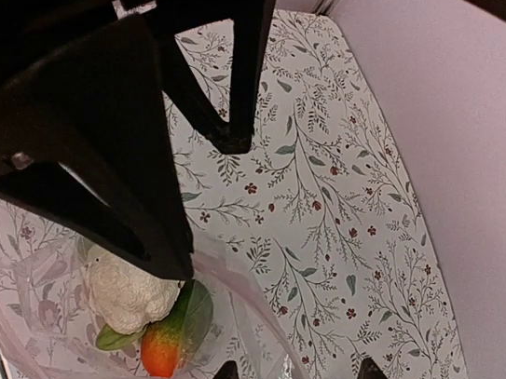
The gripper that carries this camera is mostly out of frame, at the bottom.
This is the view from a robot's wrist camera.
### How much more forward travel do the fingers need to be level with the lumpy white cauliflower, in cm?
around 14.5 cm

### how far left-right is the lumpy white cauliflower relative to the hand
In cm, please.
left by 15.7 cm

